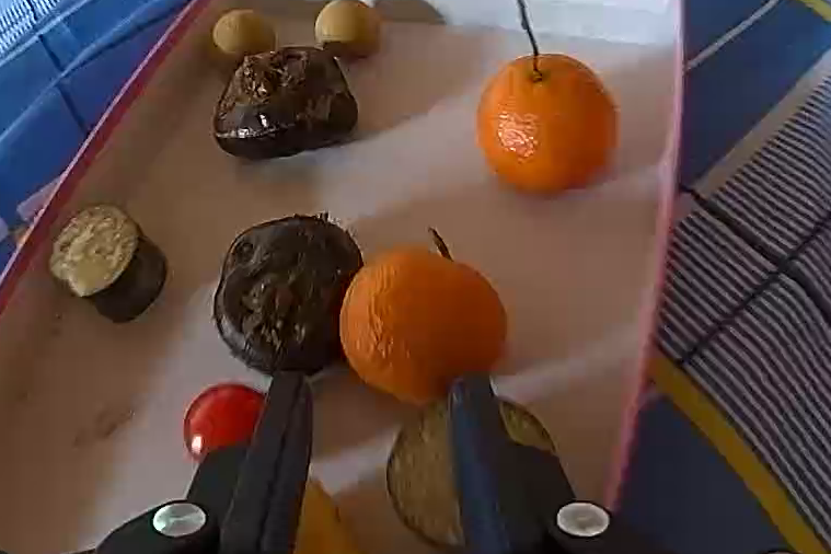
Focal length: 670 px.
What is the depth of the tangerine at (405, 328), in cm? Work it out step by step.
Actual size ≈ 3.7 cm
Edges: (348, 362), (487, 281)
Apparent size = √((487 - 348)² + (362 - 281)²) = 161 px
Distance = focal length · actual size / apparent size = 670 · 3.7 / 161 = 15.4 cm
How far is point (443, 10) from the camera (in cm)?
24.9
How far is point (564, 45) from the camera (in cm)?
23.0
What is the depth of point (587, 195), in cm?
19.4
